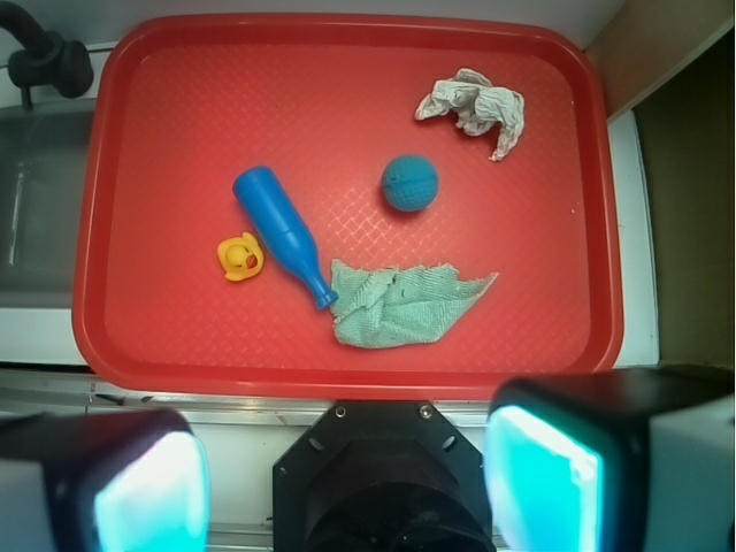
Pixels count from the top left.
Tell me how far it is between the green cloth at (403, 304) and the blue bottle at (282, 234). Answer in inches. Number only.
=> 4.0
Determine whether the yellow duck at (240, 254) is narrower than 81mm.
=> yes
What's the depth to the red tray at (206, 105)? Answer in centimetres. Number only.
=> 30.2
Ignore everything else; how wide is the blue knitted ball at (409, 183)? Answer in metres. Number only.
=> 0.040
